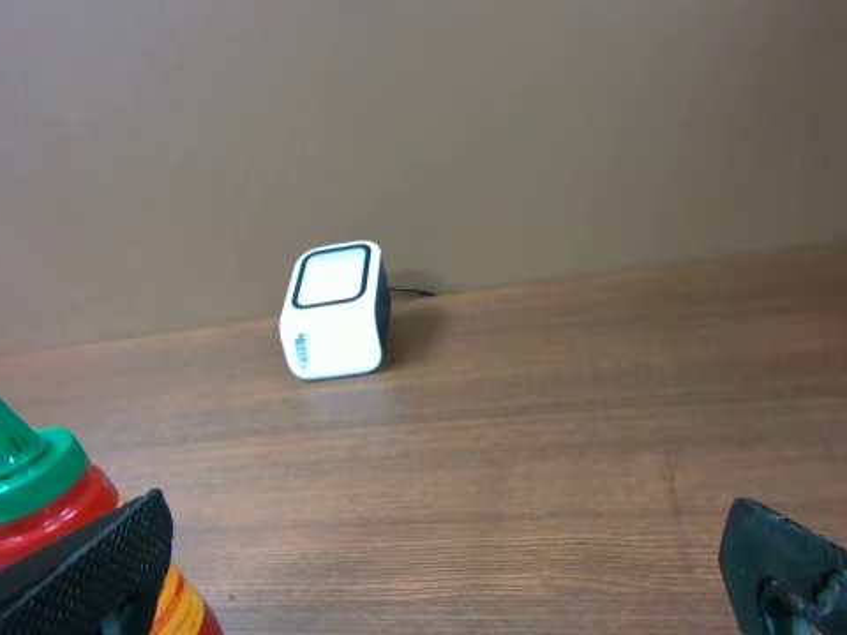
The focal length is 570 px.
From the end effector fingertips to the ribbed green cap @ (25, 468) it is 0.17 metres.
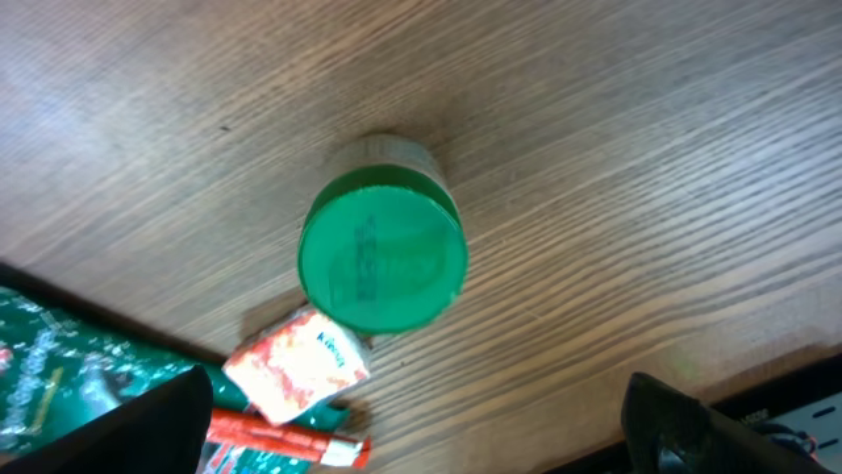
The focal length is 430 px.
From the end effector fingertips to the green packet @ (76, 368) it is 0.27 metres.
